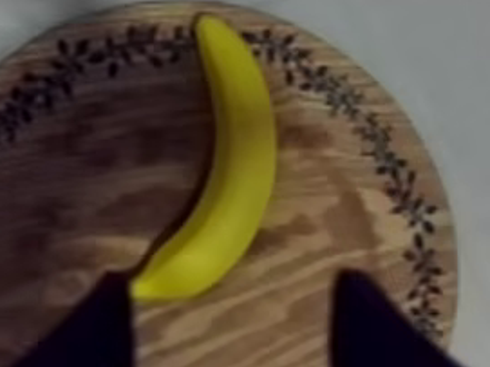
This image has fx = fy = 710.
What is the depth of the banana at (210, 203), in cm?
34.5
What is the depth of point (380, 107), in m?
0.379
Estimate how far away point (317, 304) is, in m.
0.377
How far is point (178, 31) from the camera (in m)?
0.354
